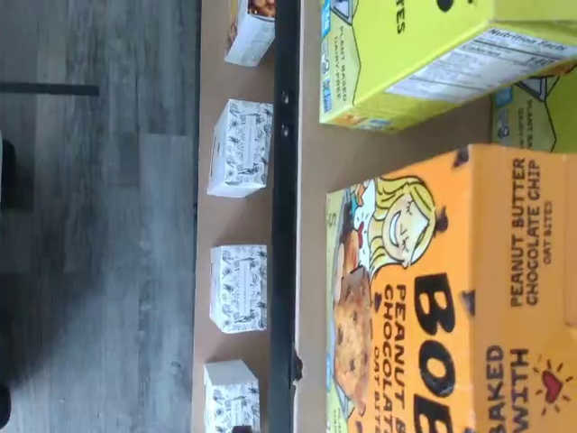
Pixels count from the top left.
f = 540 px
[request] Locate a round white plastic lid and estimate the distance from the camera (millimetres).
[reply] round white plastic lid not visible
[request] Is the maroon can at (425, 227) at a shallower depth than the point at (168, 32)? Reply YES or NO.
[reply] not in this picture
